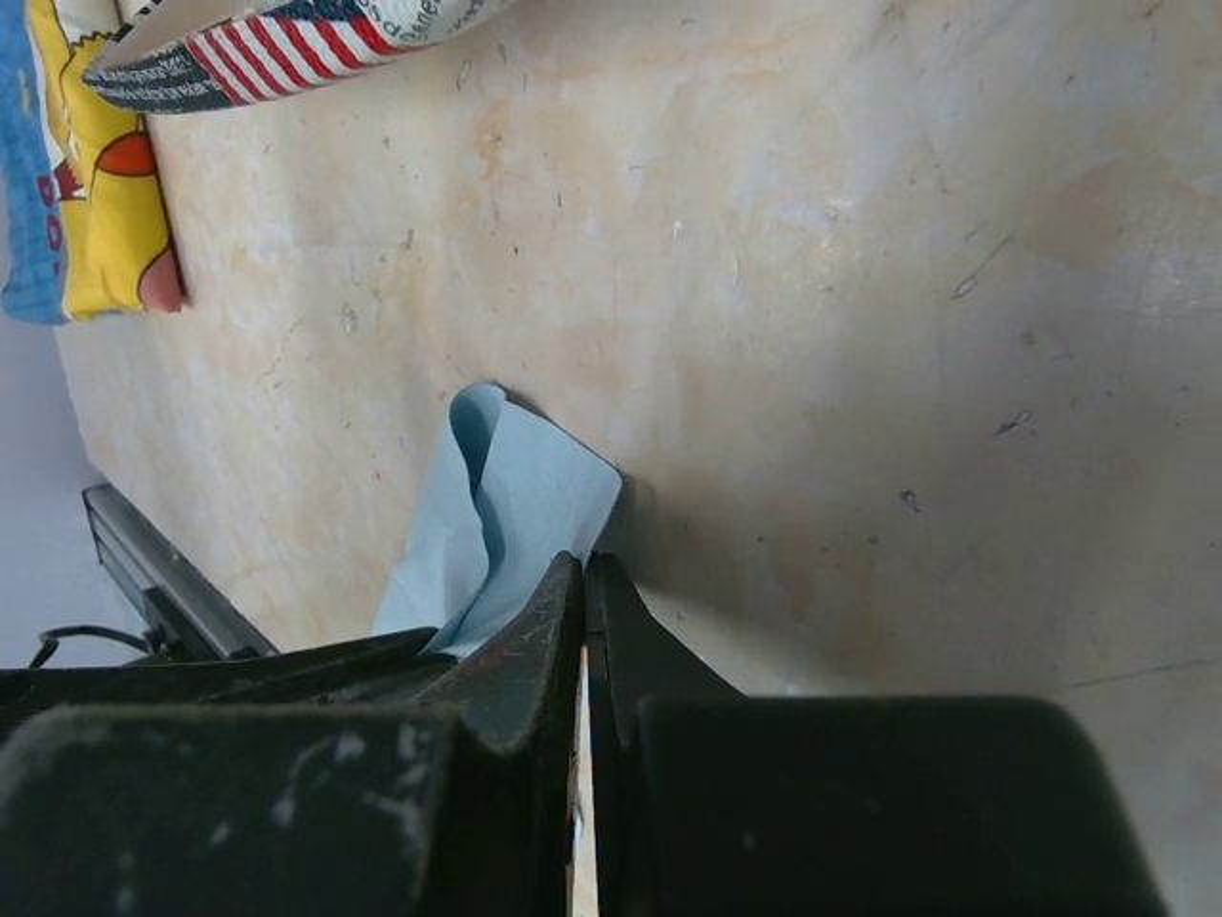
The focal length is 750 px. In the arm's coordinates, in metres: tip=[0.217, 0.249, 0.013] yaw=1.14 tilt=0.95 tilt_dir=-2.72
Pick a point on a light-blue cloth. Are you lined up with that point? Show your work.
Light-blue cloth: pixel (516, 495)
Spot straight below the gripper: (613, 558)
Gap right in the image: about -0.026 m
Gap up in the image: about 0.007 m
Image right, in the arm's axes = (cos(yaw), sin(yaw)) = (cos(1.14), sin(1.14)) = (0.418, 0.909)
Image up, in the arm's axes = (-sin(yaw), cos(yaw)) = (-0.909, 0.418)
Move = gap right * image right + gap up * image up = -0.026 * (0.418, 0.909) + 0.007 * (-0.909, 0.418) = (-0.017, -0.021) m
Target = tip + move = (0.217, 0.249) + (-0.017, -0.021) = (0.200, 0.228) m
Length of the move = sqrt((-0.017)^2 + (-0.021)^2) = 0.027 m
Lined up (within 0.02 m)? 0.027 >= 0.02, so no
